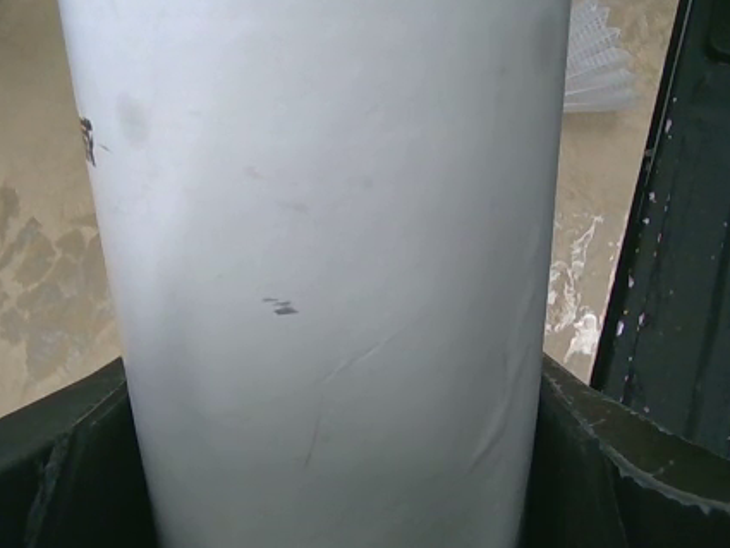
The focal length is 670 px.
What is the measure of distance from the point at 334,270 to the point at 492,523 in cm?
4.6

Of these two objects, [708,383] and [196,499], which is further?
[708,383]

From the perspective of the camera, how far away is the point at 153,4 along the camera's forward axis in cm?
6.2

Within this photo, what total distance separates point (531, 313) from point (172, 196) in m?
0.05

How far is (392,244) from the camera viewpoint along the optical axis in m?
0.07

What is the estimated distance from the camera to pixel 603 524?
78 mm

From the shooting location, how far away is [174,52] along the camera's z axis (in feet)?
0.21

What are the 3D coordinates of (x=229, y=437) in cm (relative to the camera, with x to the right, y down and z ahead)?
(-1.6, 1.9, 7.9)

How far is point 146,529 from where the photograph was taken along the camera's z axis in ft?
0.36

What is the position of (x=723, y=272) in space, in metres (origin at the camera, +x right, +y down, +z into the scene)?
(0.175, -0.001, 0.320)

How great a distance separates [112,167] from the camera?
75 mm

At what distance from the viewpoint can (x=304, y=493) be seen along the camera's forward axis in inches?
3.18

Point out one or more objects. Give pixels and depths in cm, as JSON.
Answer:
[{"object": "tube", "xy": [306, 157], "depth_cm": 6.5}]

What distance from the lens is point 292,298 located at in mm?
71

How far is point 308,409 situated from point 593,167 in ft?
1.01

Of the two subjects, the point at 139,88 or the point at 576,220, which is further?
the point at 576,220

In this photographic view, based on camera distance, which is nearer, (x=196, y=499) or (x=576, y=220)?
(x=196, y=499)

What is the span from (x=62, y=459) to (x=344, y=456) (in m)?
0.03
